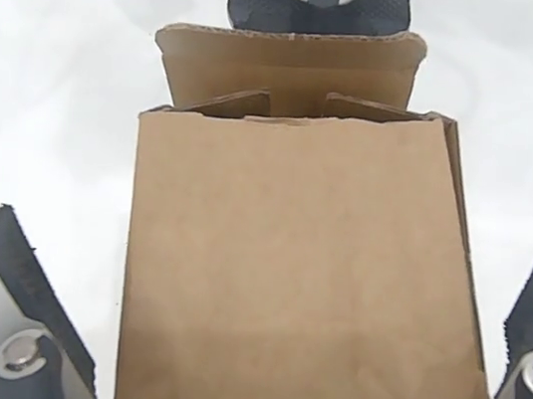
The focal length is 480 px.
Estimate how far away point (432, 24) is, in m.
0.27
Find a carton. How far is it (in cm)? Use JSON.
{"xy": [300, 288], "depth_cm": 11.0}
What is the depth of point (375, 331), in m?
0.11
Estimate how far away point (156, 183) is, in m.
0.12
